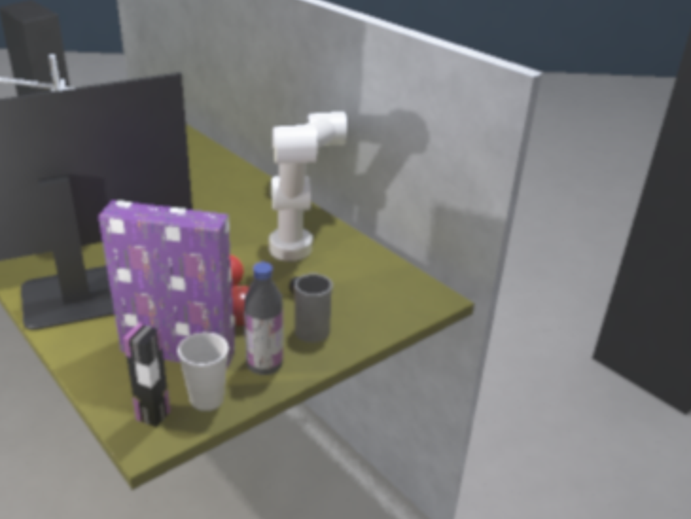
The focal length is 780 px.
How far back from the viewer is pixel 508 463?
218.1cm

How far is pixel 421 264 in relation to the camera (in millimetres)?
1694

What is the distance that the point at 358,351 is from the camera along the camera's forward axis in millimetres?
1423

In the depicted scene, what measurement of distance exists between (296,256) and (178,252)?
44.2cm

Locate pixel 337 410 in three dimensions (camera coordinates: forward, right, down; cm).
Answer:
(217.9, -2.3, 41.6)

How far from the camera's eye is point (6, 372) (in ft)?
7.68

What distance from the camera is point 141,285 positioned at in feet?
4.22

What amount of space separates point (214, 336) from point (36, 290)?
48.3 cm

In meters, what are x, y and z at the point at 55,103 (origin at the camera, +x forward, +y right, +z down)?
(1.287, -0.495, -0.272)

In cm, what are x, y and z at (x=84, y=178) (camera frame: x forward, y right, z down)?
(138.1, -47.7, -15.0)

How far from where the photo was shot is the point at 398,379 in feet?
6.25

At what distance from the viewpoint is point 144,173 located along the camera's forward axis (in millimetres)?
1423

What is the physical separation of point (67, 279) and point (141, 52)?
3.753 feet

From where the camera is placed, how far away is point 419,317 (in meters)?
1.51

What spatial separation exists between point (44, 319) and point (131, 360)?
36.9 cm

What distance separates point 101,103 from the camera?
4.329ft
